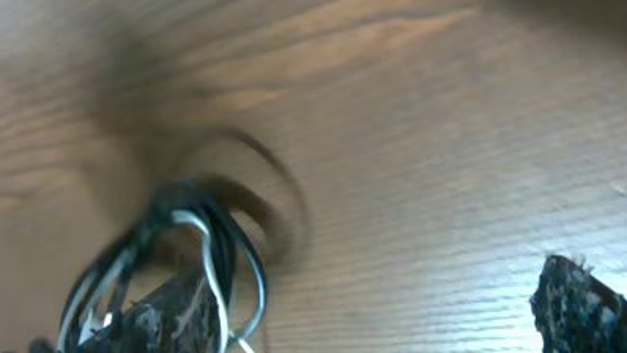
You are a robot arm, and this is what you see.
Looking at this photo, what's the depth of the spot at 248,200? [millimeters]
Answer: 281 millimeters.
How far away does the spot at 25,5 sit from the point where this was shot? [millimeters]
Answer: 390 millimeters.
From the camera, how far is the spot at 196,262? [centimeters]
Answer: 30.7 centimeters.
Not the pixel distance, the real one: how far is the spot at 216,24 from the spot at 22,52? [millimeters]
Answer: 203 millimeters.
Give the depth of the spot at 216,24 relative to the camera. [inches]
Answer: 11.0 inches.
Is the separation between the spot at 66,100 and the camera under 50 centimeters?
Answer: Yes.
